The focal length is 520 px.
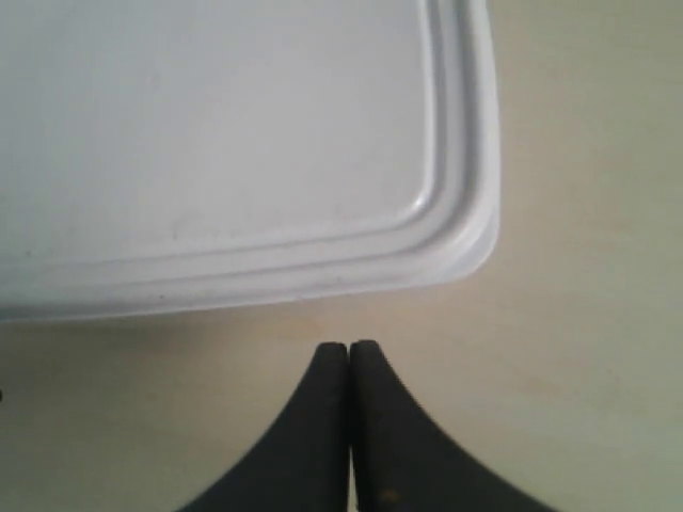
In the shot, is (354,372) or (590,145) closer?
(354,372)

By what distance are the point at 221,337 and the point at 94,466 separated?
66mm

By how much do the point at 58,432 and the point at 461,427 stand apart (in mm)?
153

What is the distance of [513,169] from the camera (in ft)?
0.65

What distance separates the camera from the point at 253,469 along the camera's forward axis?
70 millimetres

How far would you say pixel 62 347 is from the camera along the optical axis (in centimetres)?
21.6

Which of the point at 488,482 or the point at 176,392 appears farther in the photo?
the point at 176,392

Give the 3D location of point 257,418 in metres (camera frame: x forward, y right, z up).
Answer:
(0.190, -0.030, -0.066)

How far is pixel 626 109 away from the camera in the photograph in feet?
0.64

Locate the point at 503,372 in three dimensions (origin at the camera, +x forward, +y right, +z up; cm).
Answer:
(17.7, 5.5, -4.6)

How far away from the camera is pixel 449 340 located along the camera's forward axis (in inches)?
7.23

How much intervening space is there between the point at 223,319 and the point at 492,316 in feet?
0.33

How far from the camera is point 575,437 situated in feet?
0.55

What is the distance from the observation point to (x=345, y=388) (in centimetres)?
9.6

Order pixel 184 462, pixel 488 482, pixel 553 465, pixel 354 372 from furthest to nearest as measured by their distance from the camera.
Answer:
pixel 184 462 > pixel 553 465 > pixel 354 372 > pixel 488 482

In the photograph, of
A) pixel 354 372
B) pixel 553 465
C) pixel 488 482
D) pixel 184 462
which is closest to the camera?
pixel 488 482

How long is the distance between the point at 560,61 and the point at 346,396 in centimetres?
16.9

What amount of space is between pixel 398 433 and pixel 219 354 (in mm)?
134

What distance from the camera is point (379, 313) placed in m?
0.19

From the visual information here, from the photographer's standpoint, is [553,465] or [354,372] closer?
[354,372]

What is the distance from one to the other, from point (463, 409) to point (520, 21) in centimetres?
15.3

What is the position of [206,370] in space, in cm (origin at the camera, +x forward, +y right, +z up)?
(20.0, -5.0, -5.1)

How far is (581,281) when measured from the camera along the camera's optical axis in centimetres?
18.1
